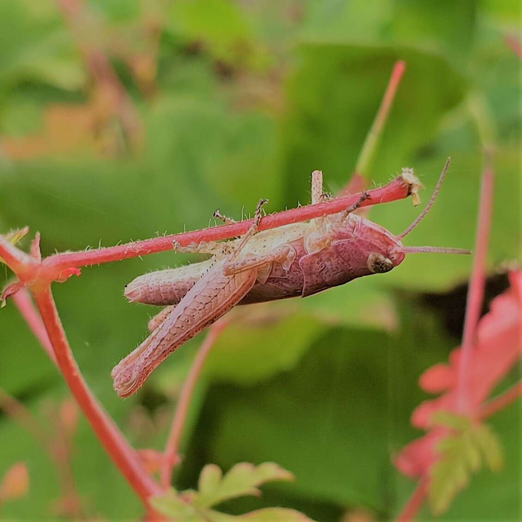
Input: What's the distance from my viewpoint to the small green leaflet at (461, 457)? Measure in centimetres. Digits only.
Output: 6.6
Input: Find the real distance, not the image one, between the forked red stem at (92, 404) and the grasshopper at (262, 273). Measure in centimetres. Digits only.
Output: 1.5
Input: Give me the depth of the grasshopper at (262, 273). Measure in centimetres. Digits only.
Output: 4.9
